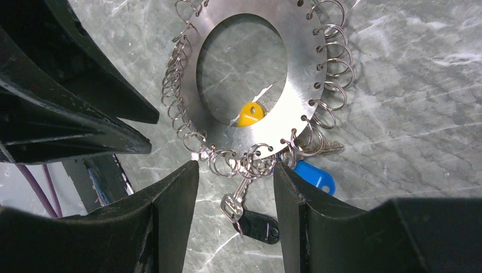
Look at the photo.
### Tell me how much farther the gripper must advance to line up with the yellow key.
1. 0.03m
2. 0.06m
2

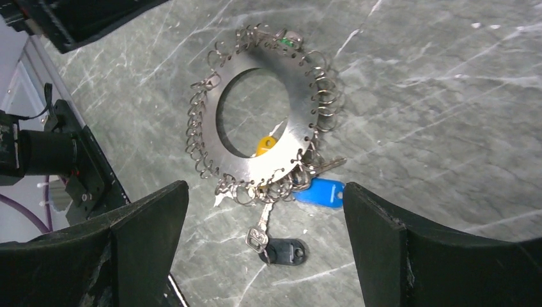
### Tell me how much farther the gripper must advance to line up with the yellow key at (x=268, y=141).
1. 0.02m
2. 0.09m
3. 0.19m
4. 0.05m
2

